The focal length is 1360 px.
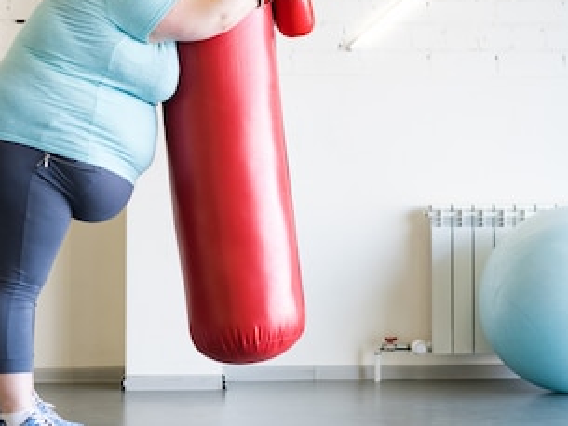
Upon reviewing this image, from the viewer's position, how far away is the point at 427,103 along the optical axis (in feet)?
18.0

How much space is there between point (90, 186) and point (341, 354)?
91.0 inches

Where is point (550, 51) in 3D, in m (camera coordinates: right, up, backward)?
(1.10, 0.67, -5.54)

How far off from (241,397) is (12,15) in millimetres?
1800

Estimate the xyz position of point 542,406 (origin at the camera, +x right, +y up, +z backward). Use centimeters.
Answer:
(88, -66, -464)

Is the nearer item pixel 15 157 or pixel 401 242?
pixel 15 157

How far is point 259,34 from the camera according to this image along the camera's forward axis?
127 inches

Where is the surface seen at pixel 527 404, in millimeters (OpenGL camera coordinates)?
(841, -660, -4697)

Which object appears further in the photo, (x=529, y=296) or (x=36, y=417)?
(x=529, y=296)

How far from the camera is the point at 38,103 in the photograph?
328cm

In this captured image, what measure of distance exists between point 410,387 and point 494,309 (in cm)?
55

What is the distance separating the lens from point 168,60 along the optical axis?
3.20m

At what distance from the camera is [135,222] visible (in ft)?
17.0

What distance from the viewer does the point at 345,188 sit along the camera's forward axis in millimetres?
5452

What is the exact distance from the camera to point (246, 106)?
3163 millimetres

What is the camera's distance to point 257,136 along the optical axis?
3172 millimetres

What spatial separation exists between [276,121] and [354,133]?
2234mm

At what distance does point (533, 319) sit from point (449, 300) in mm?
723

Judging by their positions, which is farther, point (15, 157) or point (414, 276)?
point (414, 276)

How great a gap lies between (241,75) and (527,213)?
2.51 metres

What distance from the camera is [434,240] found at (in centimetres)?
538
